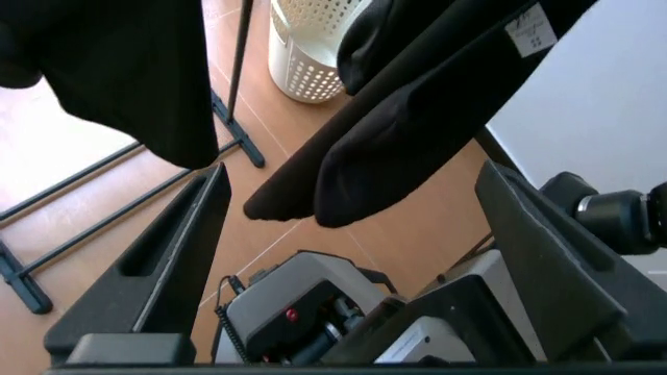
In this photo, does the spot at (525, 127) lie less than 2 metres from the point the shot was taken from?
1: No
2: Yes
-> 2
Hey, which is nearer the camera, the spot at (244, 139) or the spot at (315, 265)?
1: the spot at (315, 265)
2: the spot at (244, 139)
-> 1
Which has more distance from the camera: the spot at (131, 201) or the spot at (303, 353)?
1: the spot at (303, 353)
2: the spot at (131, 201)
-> 2
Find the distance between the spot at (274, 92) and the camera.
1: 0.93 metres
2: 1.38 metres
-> 2
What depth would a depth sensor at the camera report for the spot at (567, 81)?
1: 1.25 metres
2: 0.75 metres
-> 1
